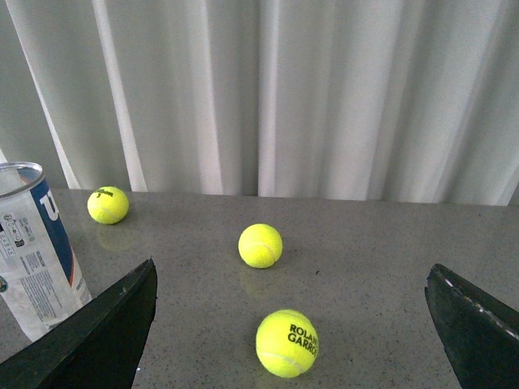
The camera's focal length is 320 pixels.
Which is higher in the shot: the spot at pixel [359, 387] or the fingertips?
The fingertips
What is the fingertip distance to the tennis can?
Around 12.7 inches
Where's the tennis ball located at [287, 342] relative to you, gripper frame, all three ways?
Right by 0.8 inches, down by 8.7 inches, forward by 5.3 inches
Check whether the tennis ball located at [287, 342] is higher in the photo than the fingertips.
No
